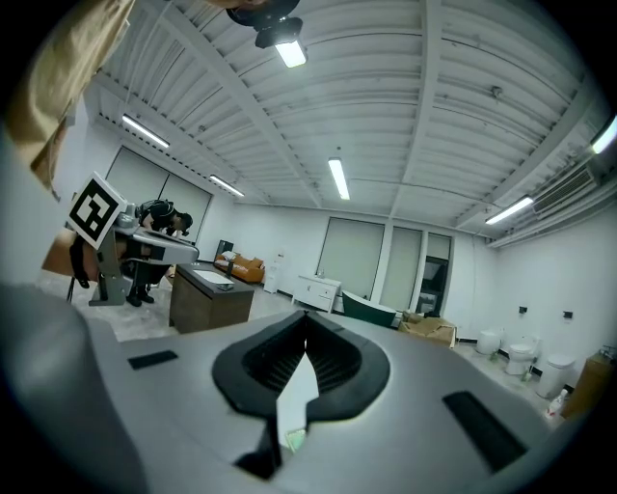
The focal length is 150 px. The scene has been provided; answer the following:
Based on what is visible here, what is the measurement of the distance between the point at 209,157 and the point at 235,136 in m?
1.008

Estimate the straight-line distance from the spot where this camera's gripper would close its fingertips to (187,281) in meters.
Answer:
1.450

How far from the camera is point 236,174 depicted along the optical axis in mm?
3238

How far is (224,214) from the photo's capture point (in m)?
4.925

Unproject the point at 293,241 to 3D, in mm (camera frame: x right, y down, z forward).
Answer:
(-468, -23, 4179)

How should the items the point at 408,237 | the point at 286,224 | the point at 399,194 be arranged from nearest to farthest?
1. the point at 399,194
2. the point at 408,237
3. the point at 286,224

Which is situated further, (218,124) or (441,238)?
(441,238)

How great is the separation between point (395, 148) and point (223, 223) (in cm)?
557.9

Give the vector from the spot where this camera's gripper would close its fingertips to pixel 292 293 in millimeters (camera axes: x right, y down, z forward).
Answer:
(-465, 1362, 3752)

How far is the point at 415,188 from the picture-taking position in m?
2.167

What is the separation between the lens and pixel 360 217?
12.100 ft

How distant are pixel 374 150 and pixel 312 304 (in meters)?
3.135

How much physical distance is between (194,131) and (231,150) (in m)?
0.825

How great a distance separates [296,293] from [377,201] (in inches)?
112.40

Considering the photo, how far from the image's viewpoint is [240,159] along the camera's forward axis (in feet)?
8.791

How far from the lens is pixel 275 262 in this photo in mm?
3901

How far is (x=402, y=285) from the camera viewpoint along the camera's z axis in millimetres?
3053

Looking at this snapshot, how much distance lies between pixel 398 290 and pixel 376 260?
0.924 m

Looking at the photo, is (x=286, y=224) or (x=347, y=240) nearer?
(x=347, y=240)

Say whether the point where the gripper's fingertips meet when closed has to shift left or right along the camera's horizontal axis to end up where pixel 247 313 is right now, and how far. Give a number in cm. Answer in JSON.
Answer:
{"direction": "left", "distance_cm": 58.4}

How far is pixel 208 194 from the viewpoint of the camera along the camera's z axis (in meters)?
4.390

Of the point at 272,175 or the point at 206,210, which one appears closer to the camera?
the point at 272,175

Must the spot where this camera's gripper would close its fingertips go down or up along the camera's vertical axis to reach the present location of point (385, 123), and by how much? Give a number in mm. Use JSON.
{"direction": "up", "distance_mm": 1420}

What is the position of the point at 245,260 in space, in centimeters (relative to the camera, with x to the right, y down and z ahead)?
(-204.6, 58.9, 437.6)

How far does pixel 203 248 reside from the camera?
451.8cm

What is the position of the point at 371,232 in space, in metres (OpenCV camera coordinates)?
(1.582, -0.267, 3.539)

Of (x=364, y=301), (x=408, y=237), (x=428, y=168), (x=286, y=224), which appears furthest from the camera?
(x=286, y=224)
